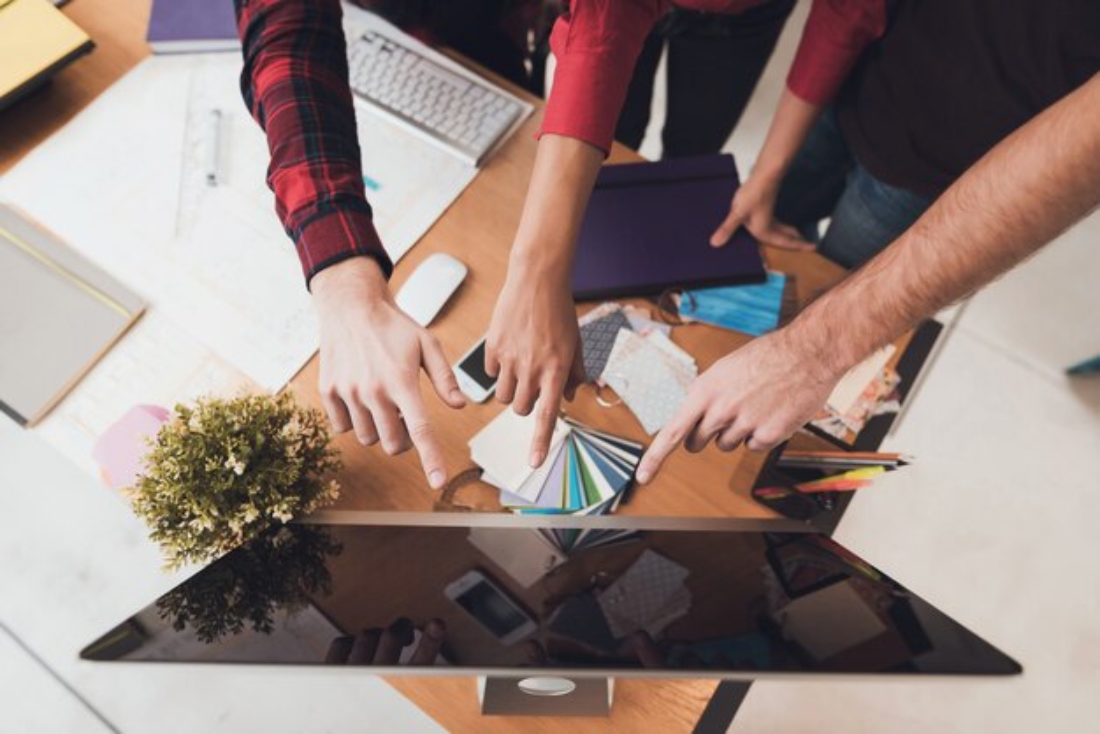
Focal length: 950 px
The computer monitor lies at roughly 0.810 meters from the camera.
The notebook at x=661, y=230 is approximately 0.173 meters in width.
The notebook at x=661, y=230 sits 1.056 meters from the camera.
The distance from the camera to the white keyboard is 1.113 meters.
